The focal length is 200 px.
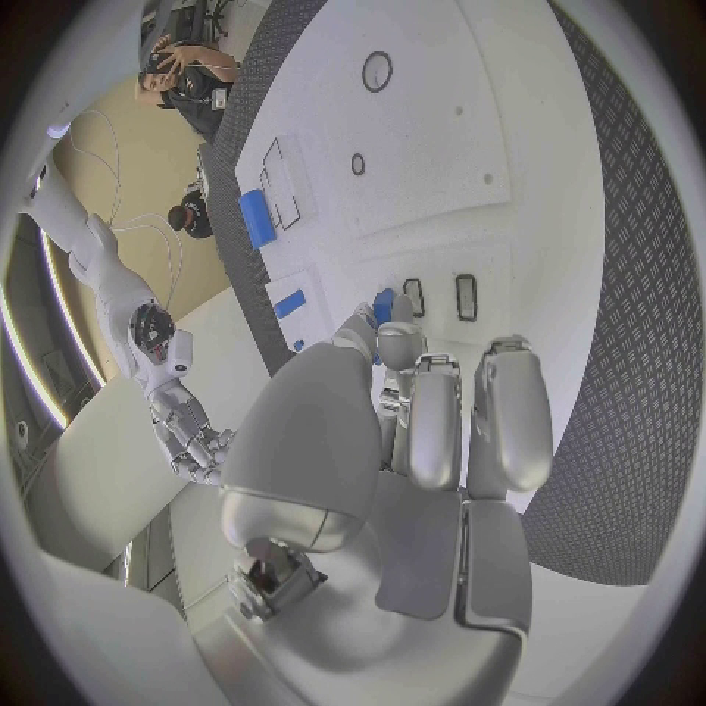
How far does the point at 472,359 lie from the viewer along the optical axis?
123mm

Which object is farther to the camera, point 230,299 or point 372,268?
point 230,299

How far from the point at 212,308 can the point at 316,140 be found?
4.593 ft

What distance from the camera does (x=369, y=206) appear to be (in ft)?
0.393

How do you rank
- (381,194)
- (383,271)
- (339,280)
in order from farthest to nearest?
(339,280), (383,271), (381,194)

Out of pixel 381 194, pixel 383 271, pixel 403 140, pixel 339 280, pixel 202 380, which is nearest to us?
pixel 403 140

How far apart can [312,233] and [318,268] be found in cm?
3.0

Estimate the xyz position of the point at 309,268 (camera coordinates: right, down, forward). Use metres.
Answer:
(-0.051, -0.076, 0.201)

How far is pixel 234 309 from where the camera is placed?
49.49 inches

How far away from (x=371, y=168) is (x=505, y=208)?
0.081 m

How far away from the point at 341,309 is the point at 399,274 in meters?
0.084

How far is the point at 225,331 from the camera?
1220 millimetres

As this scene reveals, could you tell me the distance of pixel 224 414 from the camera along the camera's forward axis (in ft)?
4.144

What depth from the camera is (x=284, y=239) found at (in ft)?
0.717

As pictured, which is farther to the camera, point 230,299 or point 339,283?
point 230,299

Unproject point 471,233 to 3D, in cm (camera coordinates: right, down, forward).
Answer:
(6.1, -5.3, 8.8)

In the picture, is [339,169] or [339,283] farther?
[339,283]

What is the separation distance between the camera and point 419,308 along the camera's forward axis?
0.129m

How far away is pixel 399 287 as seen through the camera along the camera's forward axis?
0.446ft

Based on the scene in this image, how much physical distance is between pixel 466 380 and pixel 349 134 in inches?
6.37

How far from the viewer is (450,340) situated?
12.7 cm

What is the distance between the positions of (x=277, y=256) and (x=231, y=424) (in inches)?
58.10

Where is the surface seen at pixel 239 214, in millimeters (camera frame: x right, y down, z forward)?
(-221, -215, 300)
